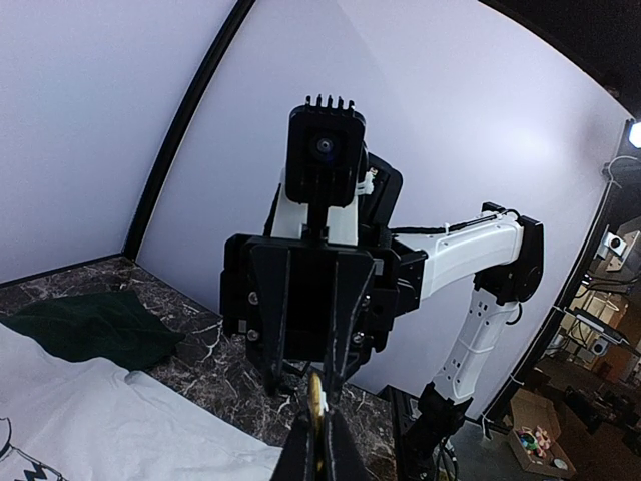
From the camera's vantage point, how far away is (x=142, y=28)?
1.588ft

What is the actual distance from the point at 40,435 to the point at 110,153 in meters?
0.528

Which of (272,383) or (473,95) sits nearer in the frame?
(272,383)

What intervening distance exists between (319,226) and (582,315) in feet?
2.535

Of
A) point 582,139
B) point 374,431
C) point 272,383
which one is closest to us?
point 272,383

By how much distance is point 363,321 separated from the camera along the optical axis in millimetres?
188

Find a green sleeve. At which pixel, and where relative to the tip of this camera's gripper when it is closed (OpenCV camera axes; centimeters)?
(85,326), offset (-33.6, 7.0, 33.0)

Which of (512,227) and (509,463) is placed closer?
(512,227)

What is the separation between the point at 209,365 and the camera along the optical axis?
0.543m

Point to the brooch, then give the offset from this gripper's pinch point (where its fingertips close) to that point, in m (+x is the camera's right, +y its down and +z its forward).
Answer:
[318, 401], offset (0.000, -0.007, 0.002)

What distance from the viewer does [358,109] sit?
0.708 metres

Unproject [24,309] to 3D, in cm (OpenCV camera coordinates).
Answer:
(-41.6, 9.7, 37.1)

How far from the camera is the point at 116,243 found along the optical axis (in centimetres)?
75.0

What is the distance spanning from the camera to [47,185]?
46.0cm

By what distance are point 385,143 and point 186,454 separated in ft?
2.189

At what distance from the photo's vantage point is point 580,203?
649 mm

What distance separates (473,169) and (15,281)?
920 millimetres

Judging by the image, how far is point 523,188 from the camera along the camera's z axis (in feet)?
2.196

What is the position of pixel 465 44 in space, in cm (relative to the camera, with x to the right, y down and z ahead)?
(35.2, -45.3, 64.7)
